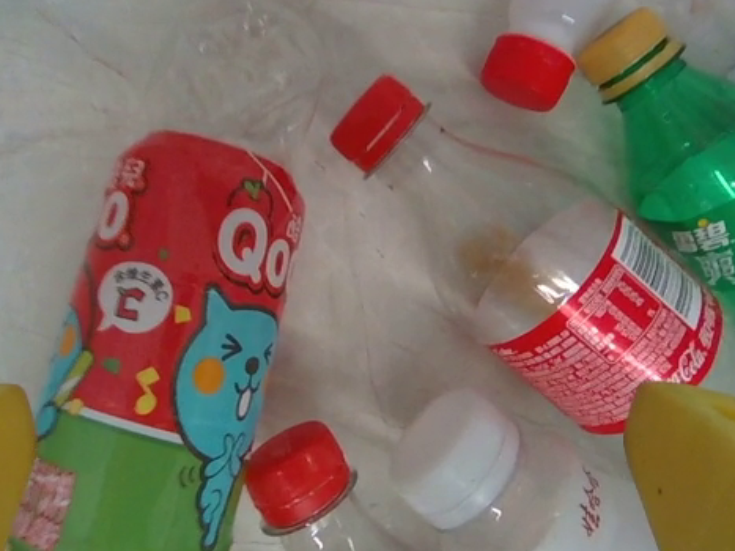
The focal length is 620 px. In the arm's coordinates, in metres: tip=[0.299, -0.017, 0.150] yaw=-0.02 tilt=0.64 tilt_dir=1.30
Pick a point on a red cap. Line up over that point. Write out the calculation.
Red cap: pixel (296, 473)
Going straight down, the gripper lands at: (276, 357)
Offset right in the image ≈ 0.007 m
Offset up in the image ≈ -0.033 m
Image right, in the arm's axes = (cos(yaw), sin(yaw)) = (cos(-0.02), sin(-0.02)) = (1.000, -0.020)
Image up, in the arm's axes = (-sin(yaw), cos(yaw)) = (0.020, 1.000)
Move = offset right · image right + offset up · image up = 0.007 · (1.000, -0.020) + (-0.033) · (0.020, 1.000) = (0.006, -0.033) m
Goal = tip + move = (0.299, -0.017) + (0.006, -0.033) = (0.305, -0.050) m
Distance to move = √(0.006² + (-0.033)²) = 0.034 m
Lined up to begin with (within 0.02 m)? 0.034 ≥ 0.02, so no
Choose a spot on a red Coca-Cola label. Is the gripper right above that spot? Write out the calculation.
Red Coca-Cola label: pixel (639, 323)
Going straight down, the gripper lands at: (276, 357)
Offset right in the image ≈ 0.103 m
Offset up in the image ≈ 0.008 m
Image right, in the arm's axes = (cos(yaw), sin(yaw)) = (cos(-0.02), sin(-0.02)) = (1.000, -0.020)
Image up, in the arm's axes = (-sin(yaw), cos(yaw)) = (0.020, 1.000)
Move = offset right · image right + offset up · image up = 0.103 · (1.000, -0.020) + 0.008 · (0.020, 1.000) = (0.103, 0.006) m
Goal = tip + move = (0.299, -0.017) + (0.103, 0.006) = (0.402, -0.011) m
Distance to move = √(0.103² + 0.006²) = 0.103 m
Lined up (within 0.02 m)? 0.103 ≥ 0.02, so no
